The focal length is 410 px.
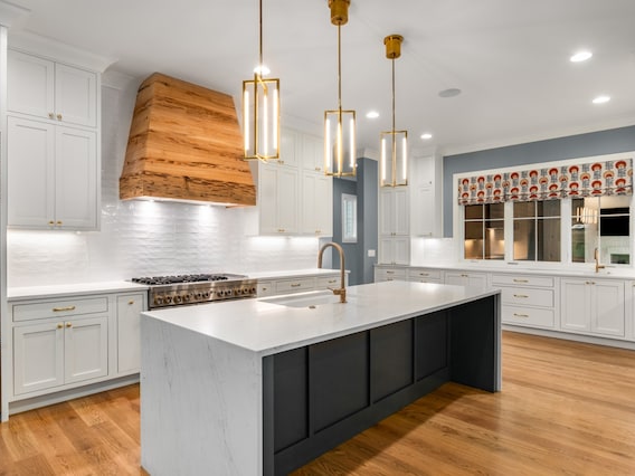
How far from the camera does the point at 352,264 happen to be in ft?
28.5

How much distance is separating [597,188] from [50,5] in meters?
6.13

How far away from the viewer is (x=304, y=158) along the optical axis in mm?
5468

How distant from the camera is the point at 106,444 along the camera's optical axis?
2561 mm

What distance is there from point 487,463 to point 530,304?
12.3 ft

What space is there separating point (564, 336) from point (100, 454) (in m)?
5.36

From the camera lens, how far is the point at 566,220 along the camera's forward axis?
18.9ft

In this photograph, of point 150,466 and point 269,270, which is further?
point 269,270

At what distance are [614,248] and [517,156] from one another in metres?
1.80

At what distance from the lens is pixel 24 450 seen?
248 centimetres

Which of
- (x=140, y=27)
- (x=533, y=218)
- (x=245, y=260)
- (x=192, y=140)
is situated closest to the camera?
(x=140, y=27)

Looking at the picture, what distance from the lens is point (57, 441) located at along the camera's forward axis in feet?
8.50

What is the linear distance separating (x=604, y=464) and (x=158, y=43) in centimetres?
416

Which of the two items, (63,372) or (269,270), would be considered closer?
(63,372)

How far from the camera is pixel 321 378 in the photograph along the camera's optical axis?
2375mm

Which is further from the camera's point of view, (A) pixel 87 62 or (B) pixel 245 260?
(B) pixel 245 260

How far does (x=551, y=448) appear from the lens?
98.5 inches

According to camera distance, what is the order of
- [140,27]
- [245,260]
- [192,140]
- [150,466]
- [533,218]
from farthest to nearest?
[533,218] → [245,260] → [192,140] → [140,27] → [150,466]

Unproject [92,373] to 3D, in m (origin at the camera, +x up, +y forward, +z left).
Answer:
(-1.10, 3.29, 1.82)

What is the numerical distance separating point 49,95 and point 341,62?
243 cm

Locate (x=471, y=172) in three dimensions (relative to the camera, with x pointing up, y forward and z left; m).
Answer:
(1.06, 6.64, -2.49)

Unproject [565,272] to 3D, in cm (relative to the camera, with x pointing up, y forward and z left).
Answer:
(-47, 565, -340)

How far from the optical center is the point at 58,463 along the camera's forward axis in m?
2.35
